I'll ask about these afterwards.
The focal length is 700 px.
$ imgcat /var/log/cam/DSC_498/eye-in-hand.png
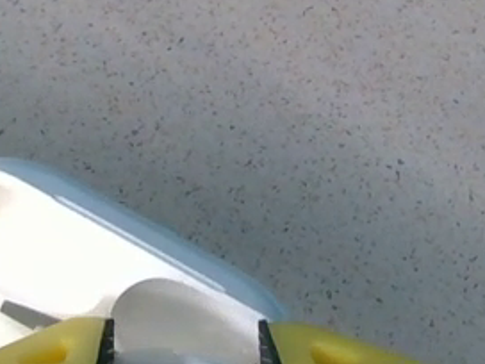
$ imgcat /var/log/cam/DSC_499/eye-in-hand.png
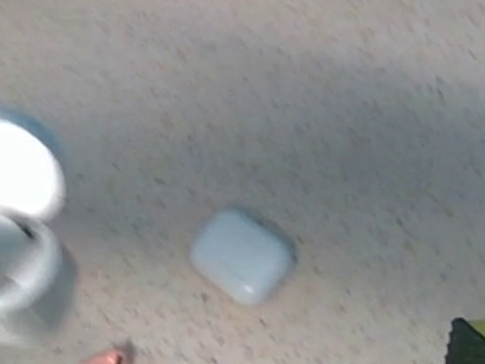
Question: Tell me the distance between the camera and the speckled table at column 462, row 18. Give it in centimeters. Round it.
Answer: roughly 49 centimetres

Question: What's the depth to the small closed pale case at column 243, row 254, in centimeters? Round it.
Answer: roughly 42 centimetres

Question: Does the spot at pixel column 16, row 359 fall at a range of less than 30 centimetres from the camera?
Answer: no

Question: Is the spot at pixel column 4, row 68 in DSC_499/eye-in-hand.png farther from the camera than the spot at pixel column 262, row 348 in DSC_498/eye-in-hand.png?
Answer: yes

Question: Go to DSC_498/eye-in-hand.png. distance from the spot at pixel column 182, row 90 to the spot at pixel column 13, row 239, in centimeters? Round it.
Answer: roughly 37 centimetres

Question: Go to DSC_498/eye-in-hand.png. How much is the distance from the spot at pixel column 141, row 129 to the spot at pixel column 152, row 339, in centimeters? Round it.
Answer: roughly 36 centimetres

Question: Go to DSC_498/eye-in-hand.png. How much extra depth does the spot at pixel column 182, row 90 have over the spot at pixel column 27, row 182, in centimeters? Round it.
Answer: roughly 37 centimetres

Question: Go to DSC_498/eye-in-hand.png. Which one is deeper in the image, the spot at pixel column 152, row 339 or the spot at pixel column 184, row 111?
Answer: the spot at pixel column 184, row 111

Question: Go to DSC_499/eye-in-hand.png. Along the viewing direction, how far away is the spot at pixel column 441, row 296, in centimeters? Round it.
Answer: roughly 40 centimetres

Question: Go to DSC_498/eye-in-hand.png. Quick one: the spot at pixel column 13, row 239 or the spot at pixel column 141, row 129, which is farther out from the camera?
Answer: the spot at pixel column 141, row 129

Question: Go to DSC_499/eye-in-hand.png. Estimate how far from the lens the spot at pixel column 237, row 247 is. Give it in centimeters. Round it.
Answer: roughly 42 centimetres

